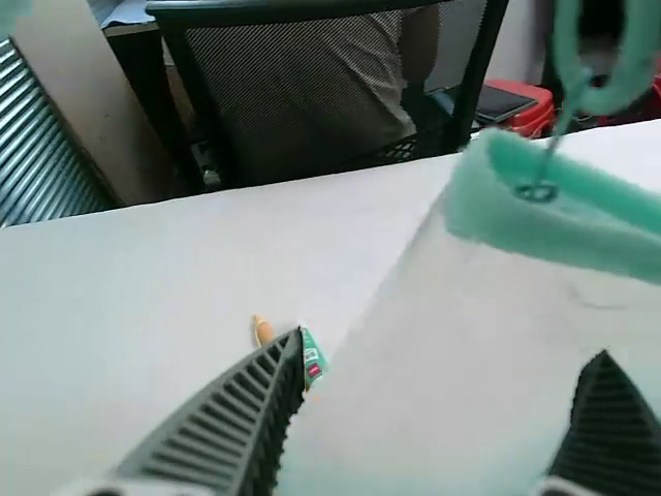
Q1. Tell me the distance from the viewpoint to the spot at (x=337, y=362).
A1. Roughly 34.2 centimetres.

Q2. Please determine whether the spot at (x=321, y=205) is closer to the camera than the spot at (x=53, y=339). Write 1 for yes and 0 for no.
A2. 0

Q3. Give me the range from the camera to the spot at (x=597, y=338).
A3. Roughly 31.1 centimetres.

Q4. depth check: the spot at (x=413, y=203) beyond the spot at (x=247, y=330)? Write 1 for yes and 0 for no.
A4. 1

Q5. Does the spot at (x=434, y=353) lie beyond 20 centimetres of the camera? Write 1 for yes and 0 for no.
A5. 1

